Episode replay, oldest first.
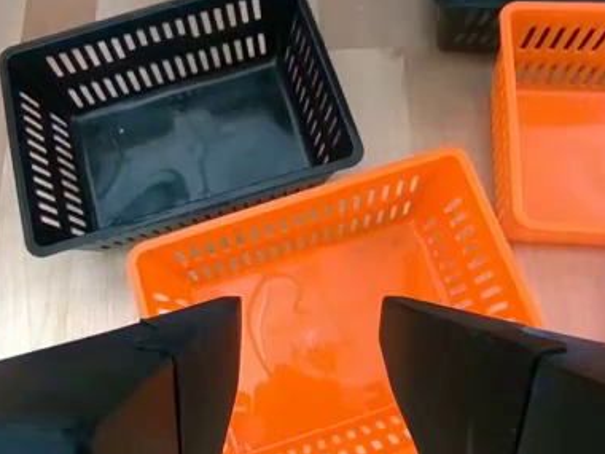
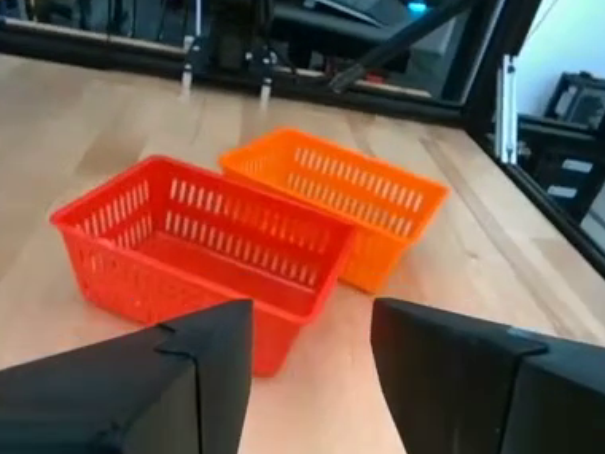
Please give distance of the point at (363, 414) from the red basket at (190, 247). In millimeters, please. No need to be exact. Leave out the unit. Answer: 175
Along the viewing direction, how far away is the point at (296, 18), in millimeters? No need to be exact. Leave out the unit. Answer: 953
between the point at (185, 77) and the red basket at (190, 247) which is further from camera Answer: point at (185, 77)
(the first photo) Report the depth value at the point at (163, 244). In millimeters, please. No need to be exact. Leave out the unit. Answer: 220
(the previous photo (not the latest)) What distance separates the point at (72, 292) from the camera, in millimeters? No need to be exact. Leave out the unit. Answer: 273
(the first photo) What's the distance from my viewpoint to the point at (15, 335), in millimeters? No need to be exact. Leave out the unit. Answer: 266
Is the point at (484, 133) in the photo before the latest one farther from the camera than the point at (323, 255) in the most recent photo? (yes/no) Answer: no
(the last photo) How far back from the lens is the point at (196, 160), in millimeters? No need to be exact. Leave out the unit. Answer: 510
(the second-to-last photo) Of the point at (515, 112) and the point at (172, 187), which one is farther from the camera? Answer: point at (172, 187)
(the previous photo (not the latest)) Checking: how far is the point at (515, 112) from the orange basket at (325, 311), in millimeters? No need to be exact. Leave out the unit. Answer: 134
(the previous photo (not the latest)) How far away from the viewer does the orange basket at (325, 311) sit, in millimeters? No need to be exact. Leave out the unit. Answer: 273
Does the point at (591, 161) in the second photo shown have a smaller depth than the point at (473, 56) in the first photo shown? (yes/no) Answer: no
